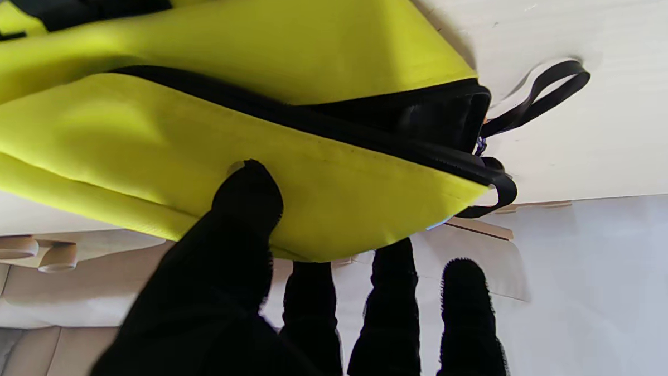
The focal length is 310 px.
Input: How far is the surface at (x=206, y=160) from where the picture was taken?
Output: 0.123m
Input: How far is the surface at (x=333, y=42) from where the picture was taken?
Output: 0.133m
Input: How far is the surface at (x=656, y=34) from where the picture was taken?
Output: 0.156m
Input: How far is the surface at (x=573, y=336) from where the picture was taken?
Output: 0.443m
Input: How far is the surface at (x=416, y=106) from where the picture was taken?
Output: 0.139m
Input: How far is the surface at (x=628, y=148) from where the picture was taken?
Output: 0.282m
